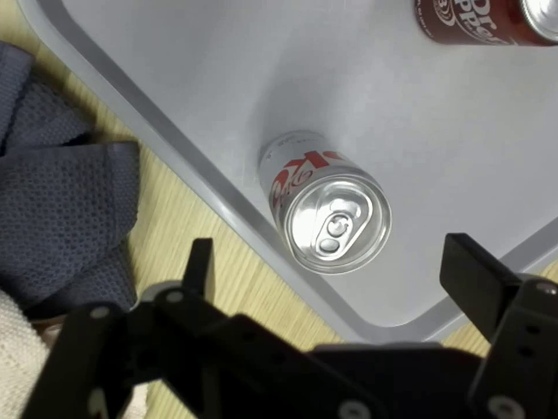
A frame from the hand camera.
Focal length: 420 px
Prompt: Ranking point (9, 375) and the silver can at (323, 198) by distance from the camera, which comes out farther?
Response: Probably point (9, 375).

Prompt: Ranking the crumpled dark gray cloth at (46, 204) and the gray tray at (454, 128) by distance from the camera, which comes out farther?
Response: Probably the gray tray.

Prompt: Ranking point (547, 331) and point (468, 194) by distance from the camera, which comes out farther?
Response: Probably point (468, 194).

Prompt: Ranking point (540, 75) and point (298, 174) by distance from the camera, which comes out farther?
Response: Probably point (540, 75).

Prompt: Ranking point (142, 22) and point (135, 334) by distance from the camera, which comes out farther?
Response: Probably point (142, 22).

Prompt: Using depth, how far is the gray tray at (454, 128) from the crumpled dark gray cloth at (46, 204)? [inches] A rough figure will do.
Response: Somewhere around 11 inches.

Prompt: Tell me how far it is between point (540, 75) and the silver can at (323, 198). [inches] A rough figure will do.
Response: About 8 inches apart.

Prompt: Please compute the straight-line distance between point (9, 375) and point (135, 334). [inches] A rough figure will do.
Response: That's roughly 8 inches.

